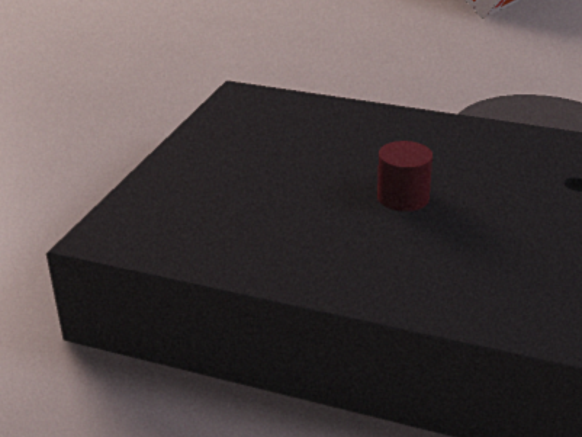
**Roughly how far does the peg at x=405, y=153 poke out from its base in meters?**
0.02 m

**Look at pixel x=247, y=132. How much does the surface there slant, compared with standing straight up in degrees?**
90°

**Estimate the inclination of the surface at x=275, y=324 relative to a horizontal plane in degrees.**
90°

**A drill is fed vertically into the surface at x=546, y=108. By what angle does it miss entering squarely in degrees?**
0°

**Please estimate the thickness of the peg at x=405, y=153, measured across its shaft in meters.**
0.02 m

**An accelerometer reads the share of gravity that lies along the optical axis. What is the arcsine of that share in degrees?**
33°

